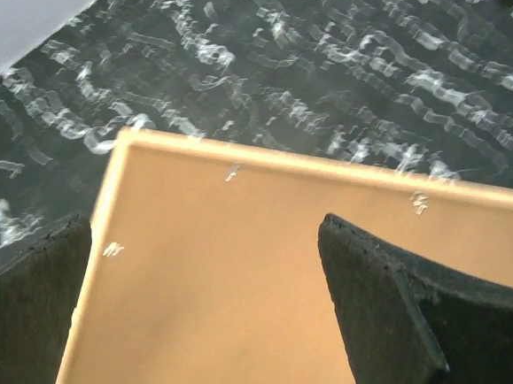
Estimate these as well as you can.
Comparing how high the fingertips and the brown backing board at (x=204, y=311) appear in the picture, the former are higher.
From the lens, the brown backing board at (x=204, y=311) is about 0.363 m away.
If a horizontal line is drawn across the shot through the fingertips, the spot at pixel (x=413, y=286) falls below it.
